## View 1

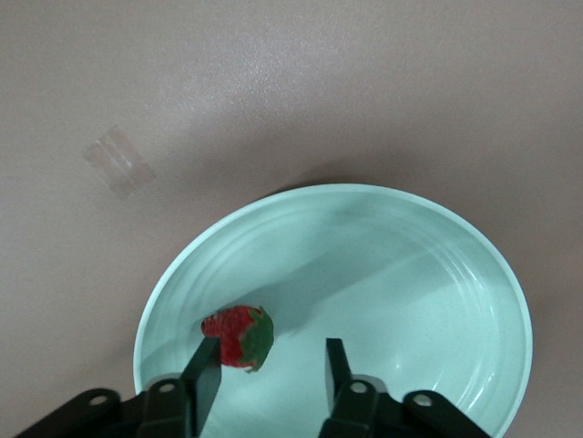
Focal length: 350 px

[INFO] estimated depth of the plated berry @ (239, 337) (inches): 6.6
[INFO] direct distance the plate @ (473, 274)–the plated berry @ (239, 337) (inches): 4.7
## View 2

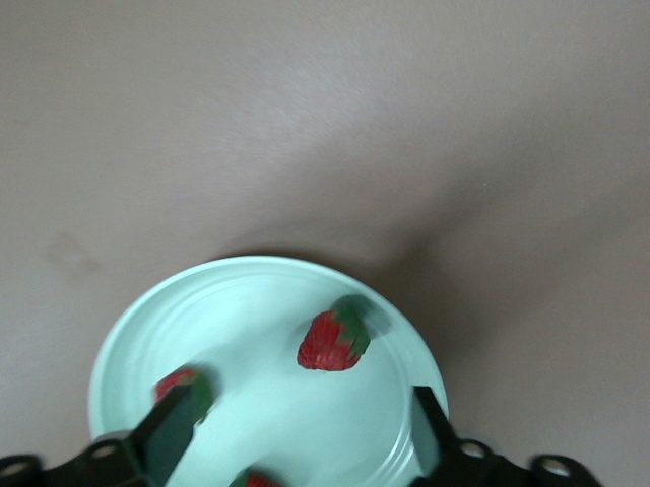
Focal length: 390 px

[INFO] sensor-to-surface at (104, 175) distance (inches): 8.5
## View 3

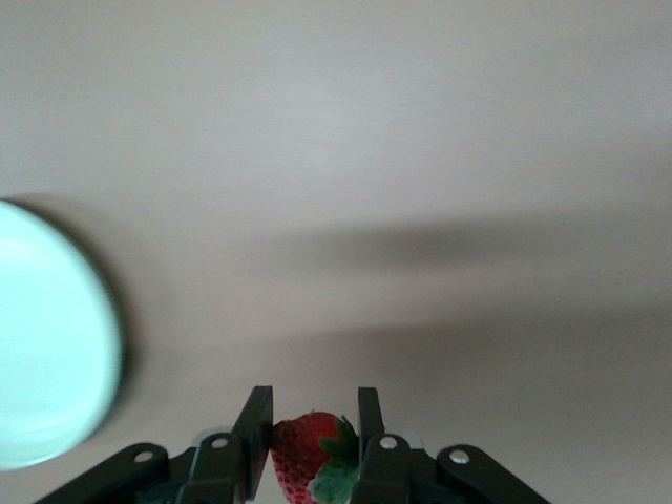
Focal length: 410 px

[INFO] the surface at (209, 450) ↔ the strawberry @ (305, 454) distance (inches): 1.4
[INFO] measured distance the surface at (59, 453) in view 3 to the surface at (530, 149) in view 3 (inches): 15.1
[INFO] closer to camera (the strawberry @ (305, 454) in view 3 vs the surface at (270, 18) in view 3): strawberry @ (305, 454) in view 3
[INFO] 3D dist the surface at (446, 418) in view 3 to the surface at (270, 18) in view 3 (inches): 11.2
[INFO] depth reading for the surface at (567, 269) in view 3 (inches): 10.1
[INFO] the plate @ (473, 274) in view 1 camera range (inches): 7.0
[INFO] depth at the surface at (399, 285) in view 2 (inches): 8.8
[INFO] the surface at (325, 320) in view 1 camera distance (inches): 7.5
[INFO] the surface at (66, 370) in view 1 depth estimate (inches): 7.8
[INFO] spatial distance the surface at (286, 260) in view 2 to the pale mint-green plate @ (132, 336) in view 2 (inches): 3.9
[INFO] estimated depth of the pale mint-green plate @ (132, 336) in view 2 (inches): 8.6
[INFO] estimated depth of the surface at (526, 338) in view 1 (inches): 6.8
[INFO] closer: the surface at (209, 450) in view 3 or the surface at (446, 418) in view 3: surface at (209, 450) in view 3
